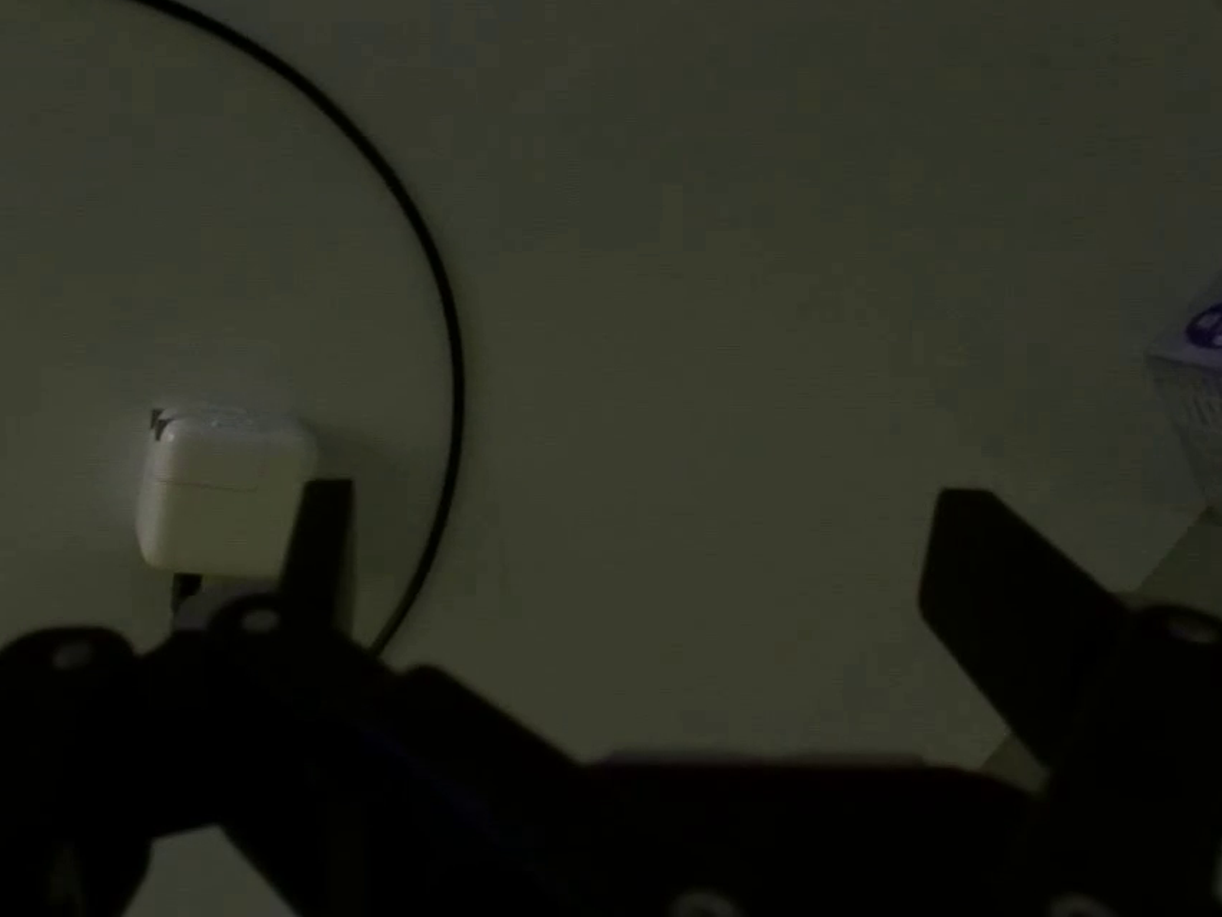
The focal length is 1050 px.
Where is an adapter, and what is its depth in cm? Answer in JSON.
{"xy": [225, 495], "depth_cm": 29.2}
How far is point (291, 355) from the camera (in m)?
0.319
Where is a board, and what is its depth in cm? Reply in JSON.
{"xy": [710, 244], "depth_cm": 36.6}
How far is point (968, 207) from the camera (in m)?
0.404
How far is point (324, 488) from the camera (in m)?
0.149
